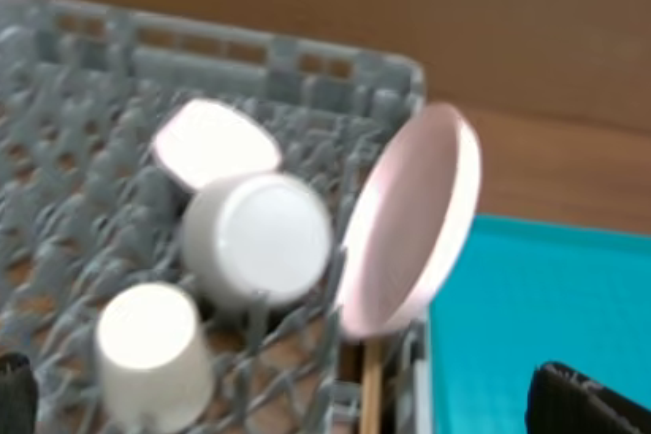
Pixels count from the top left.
### Left of the end effector or right of it, where's the cup?
left

### how far do the fingers have to go forward to get to the cup
Measure in mm. Number only.
153

